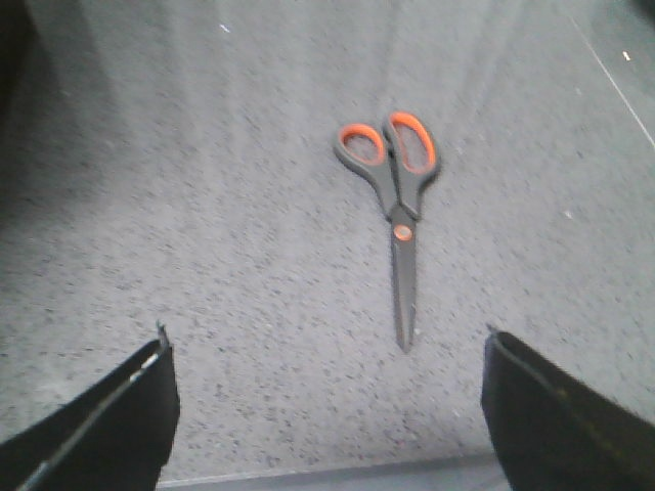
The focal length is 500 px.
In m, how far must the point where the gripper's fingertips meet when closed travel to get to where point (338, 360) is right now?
0.174

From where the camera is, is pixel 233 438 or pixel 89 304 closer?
pixel 233 438

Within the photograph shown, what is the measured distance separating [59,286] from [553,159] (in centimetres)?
35.9

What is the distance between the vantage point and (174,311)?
29.7 cm

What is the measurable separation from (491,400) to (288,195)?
26.8 centimetres

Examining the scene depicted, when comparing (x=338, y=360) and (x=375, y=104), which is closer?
(x=338, y=360)

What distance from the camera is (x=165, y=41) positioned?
0.443 meters

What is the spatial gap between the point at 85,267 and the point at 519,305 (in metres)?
0.270

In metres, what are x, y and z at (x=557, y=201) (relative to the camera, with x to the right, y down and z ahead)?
(0.165, -0.025, 0.369)

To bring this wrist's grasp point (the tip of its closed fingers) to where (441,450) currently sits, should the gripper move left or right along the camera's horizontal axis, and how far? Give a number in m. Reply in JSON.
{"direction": "right", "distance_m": 0.057}

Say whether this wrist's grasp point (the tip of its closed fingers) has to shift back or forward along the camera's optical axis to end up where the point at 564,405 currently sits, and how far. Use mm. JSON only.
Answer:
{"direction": "back", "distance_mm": 37}

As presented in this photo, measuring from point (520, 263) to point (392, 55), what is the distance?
0.229 m

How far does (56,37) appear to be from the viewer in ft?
1.433

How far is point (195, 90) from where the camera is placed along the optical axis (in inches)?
16.10

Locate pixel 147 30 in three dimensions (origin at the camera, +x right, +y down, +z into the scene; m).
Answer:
(-0.164, -0.183, 0.452)

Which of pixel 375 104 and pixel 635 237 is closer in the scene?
pixel 635 237

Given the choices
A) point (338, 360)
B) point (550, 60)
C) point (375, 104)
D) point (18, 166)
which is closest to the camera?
point (338, 360)

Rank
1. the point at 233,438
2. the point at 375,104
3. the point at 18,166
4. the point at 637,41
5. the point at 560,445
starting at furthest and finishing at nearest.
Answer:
the point at 637,41
the point at 375,104
the point at 18,166
the point at 233,438
the point at 560,445

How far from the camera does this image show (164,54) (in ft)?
1.419

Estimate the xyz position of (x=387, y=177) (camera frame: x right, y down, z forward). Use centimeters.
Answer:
(4.0, -4.1, 35.7)

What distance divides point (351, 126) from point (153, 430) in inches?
12.67

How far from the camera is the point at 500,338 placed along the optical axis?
108 mm

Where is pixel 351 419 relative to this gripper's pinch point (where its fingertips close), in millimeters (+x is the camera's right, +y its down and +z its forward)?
(10, 67, 151)

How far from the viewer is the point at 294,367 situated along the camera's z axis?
28.2 centimetres

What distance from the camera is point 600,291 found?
0.328 m

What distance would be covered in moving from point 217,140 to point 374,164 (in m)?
0.120

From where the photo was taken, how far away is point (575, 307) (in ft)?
1.047
